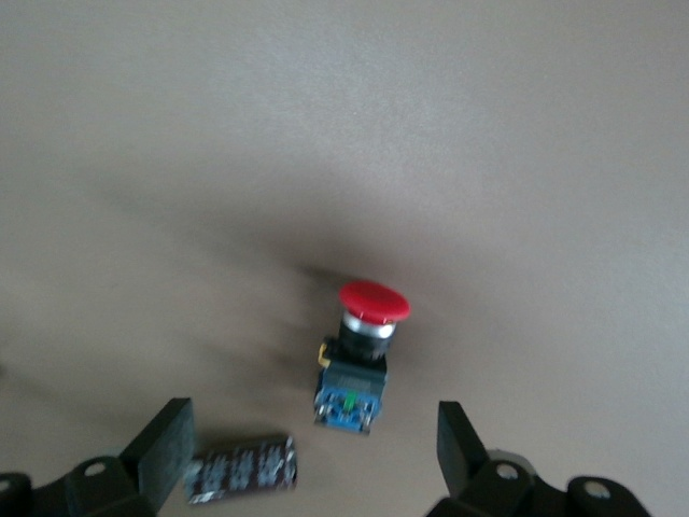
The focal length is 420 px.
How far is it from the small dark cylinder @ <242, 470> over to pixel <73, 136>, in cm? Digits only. 20.8
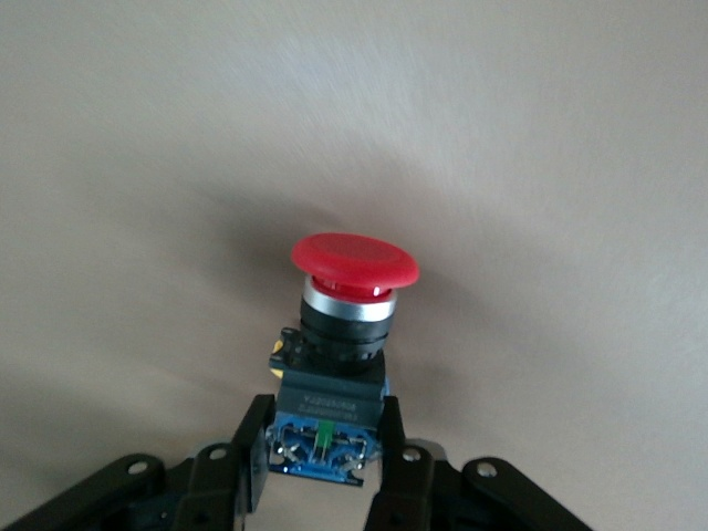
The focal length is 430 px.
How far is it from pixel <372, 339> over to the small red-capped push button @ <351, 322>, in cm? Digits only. 1.0
